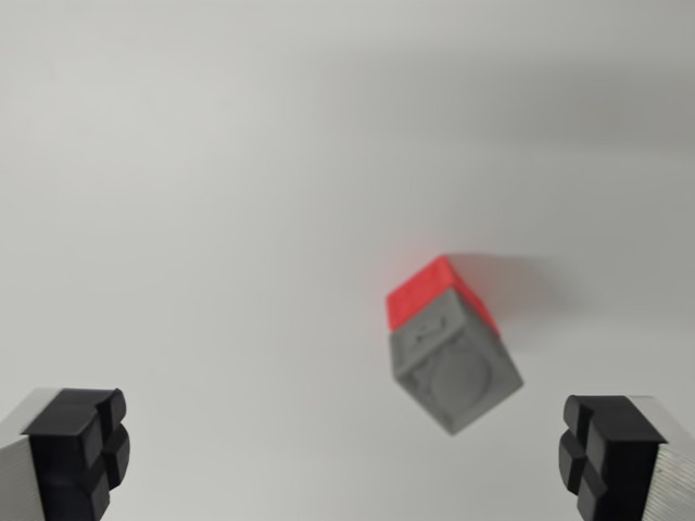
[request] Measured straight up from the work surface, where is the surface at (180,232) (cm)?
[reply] 0
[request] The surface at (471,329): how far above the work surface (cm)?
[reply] 11
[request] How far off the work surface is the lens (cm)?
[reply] 39
